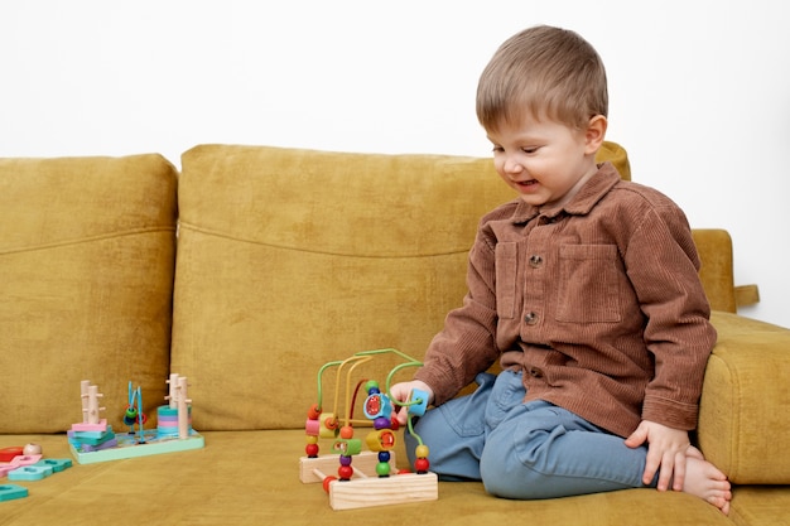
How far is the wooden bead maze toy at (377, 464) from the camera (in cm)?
131.1
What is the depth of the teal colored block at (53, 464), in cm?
149.3
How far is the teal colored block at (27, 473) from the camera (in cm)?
143.5
